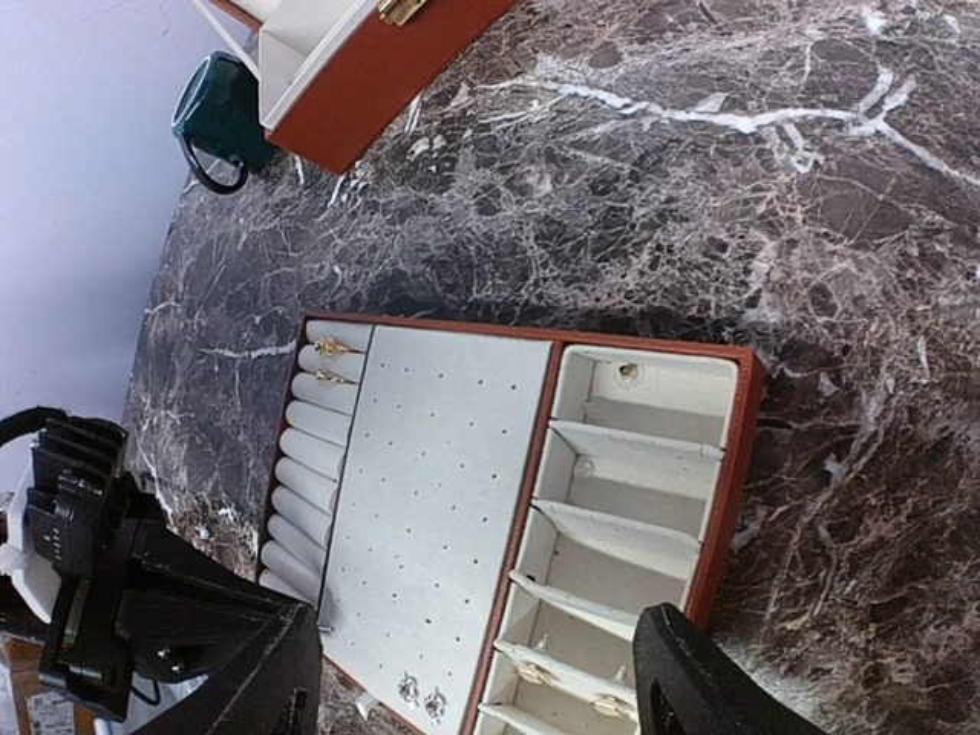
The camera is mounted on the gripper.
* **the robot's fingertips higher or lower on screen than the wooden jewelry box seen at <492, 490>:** Lower.
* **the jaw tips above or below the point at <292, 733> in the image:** Above.
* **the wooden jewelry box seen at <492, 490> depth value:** 16.4 centimetres.
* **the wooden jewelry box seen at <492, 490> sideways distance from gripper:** 0.5 centimetres right.
